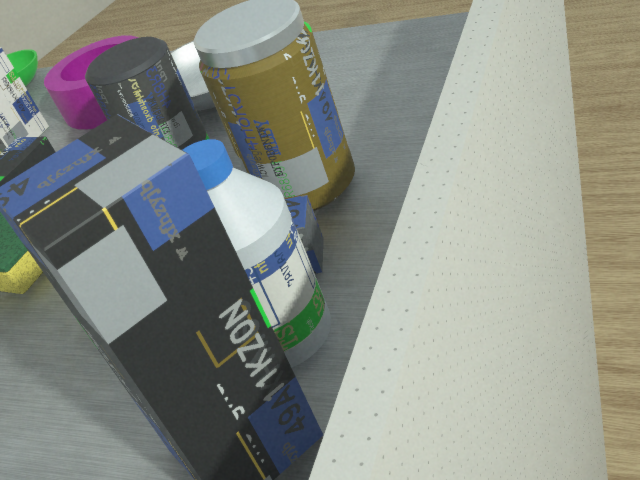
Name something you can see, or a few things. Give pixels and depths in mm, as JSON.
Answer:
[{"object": "can", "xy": [146, 90], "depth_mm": 627}]

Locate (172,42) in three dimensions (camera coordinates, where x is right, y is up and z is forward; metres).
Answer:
(-0.645, 0.863, 3.349)

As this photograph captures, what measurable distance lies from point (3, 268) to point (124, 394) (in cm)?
17.5

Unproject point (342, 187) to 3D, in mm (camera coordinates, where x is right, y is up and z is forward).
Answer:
(17, 40, 587)

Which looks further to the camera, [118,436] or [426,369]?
[118,436]

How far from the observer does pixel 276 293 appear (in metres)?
0.44

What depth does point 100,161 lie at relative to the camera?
1.065 feet

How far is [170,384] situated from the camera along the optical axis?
34.6 cm

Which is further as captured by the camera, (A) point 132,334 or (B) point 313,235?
(B) point 313,235

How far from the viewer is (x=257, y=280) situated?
1.409 ft

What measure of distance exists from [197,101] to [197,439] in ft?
1.41

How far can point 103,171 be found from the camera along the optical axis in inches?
12.48

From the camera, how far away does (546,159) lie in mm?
621

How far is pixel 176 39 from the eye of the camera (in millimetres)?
3362

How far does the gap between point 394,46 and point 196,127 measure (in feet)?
0.72

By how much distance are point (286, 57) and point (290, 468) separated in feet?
0.87

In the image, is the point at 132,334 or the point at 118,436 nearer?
the point at 132,334

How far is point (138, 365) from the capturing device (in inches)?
13.04
